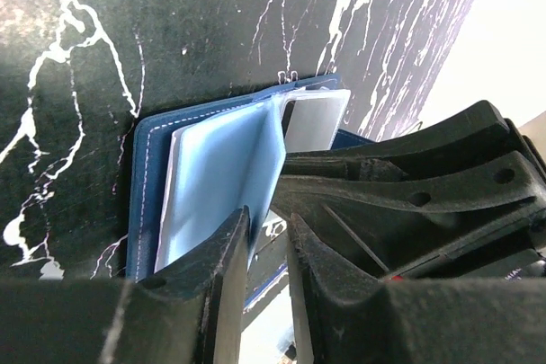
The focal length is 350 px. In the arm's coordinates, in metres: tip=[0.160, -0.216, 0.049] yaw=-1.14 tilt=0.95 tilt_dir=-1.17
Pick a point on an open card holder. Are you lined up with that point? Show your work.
Open card holder: pixel (215, 169)
Going straight down, the gripper lands at: (256, 209)
Error right in the image: about -0.001 m
Error up in the image: about 0.013 m
Image right, in the arm's axes = (cos(yaw), sin(yaw)) = (cos(-1.14), sin(-1.14)) = (0.418, -0.909)
Image up, in the arm's axes = (-sin(yaw), cos(yaw)) = (0.909, 0.418)
Move = error right * image right + error up * image up = -0.001 * (0.418, -0.909) + 0.013 * (0.909, 0.418) = (0.011, 0.006) m
New position = tip + move = (0.160, -0.216) + (0.011, 0.006) = (0.171, -0.210) m
Length of the move = sqrt(0.011^2 + 0.006^2) = 0.013 m
Lined up (within 0.02 m)? 0.013 < 0.02, so yes
